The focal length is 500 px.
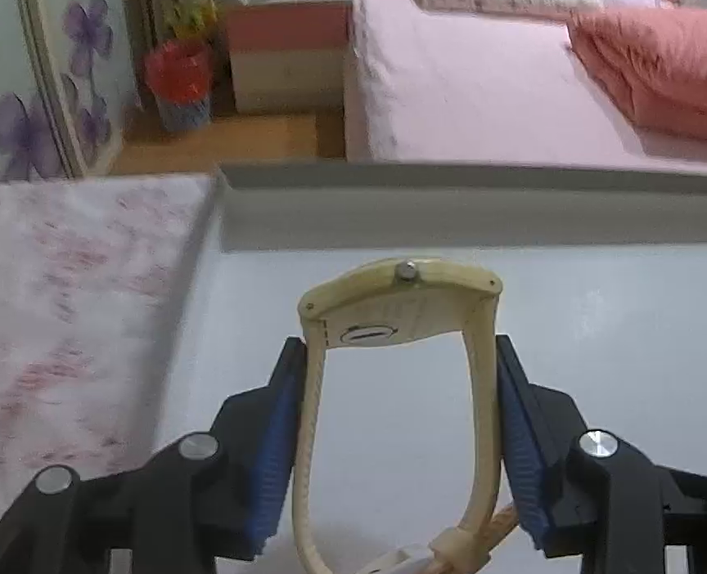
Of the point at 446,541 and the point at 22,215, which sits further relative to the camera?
the point at 22,215

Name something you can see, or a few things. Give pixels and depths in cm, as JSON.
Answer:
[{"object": "bedside cabinet", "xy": [287, 47], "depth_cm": 162.8}, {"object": "cream wristwatch", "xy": [402, 415], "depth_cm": 18.1}, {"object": "pink bed", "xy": [524, 88], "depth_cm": 104.6}, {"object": "grey tray", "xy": [484, 199], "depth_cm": 23.9}]

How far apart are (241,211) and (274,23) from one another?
1601mm

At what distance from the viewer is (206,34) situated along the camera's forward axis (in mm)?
1667

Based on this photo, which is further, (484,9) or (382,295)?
(484,9)

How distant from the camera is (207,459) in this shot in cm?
7.6

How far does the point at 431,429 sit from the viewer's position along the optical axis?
0.580ft

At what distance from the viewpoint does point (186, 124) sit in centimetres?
171.0

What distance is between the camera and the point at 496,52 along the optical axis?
1.182 meters

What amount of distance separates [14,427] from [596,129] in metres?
1.076

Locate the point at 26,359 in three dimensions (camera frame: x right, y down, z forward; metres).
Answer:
(-0.150, 0.037, 0.193)

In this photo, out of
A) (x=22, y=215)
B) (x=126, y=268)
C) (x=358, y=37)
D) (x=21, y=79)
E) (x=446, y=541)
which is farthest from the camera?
(x=358, y=37)

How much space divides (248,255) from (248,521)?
0.179 meters

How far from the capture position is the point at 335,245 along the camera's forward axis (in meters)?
0.240

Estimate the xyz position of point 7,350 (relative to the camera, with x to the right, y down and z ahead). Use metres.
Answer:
(-0.163, 0.035, 0.195)

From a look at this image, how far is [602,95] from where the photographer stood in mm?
1047

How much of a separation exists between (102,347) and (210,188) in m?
0.088

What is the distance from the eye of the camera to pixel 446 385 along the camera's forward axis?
0.190 metres
